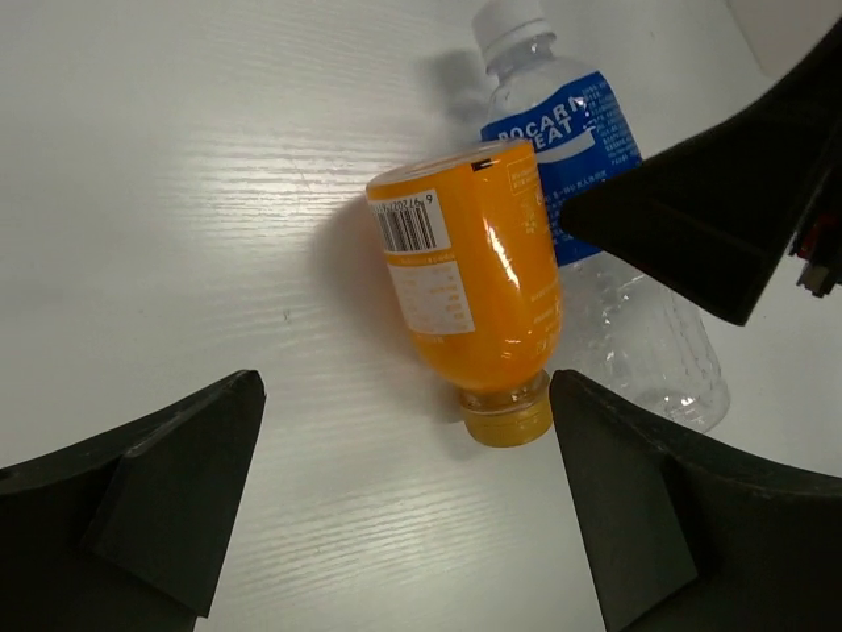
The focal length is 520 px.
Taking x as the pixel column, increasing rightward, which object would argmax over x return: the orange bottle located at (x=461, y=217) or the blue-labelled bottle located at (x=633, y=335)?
The blue-labelled bottle
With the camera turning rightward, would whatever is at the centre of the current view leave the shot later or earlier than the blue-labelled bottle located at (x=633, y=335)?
Earlier
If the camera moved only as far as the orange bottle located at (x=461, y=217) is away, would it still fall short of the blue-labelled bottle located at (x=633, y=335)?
Yes
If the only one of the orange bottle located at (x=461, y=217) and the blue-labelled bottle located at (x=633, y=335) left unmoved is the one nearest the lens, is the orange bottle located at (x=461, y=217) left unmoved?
Yes
